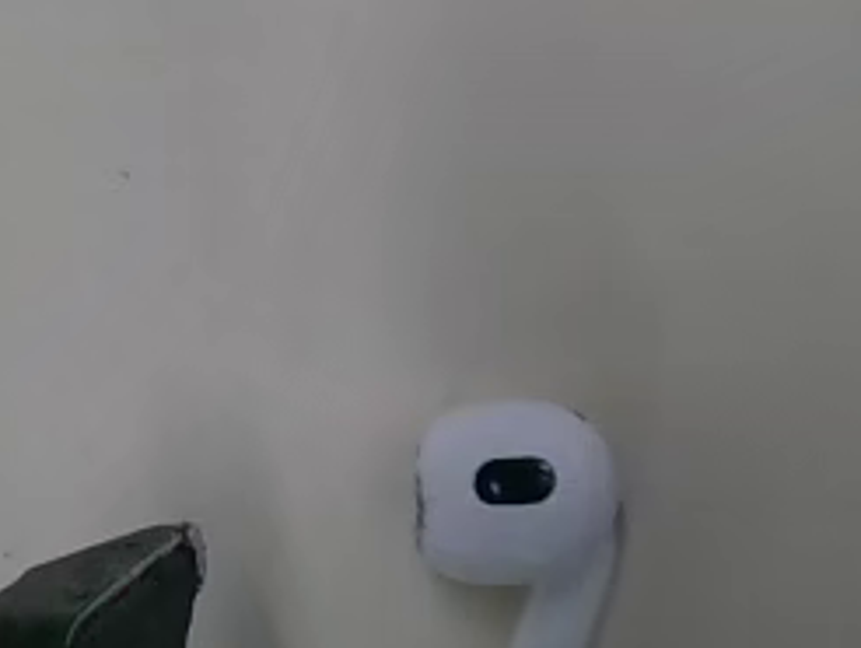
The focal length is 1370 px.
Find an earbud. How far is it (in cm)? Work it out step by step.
Pixel: (516, 471)
Edges: (453, 577), (610, 577)
Apparent size = 610 − 453 = 157 px
True size ≈ 1.5 cm
Depth = focal length × true size / apparent size = 1370 × 1.5 / 157 = 13.1 cm
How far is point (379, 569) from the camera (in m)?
0.125
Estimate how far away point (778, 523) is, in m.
0.124
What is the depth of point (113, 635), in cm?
8.2
